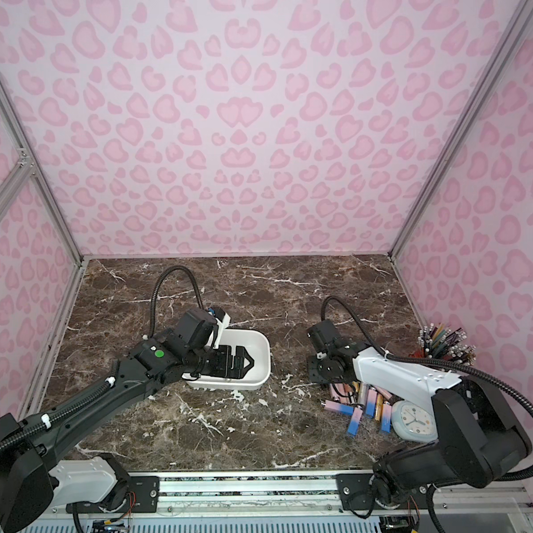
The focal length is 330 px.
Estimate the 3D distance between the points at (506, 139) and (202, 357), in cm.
88.4
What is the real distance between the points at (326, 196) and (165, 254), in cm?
61.4
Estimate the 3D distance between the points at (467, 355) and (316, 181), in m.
0.624
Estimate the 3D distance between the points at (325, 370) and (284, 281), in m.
0.454
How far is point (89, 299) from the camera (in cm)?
112.3
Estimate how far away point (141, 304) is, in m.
1.107
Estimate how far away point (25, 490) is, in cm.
39.0
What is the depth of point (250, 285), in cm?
115.0
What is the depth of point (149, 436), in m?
0.838
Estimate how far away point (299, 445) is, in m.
0.821
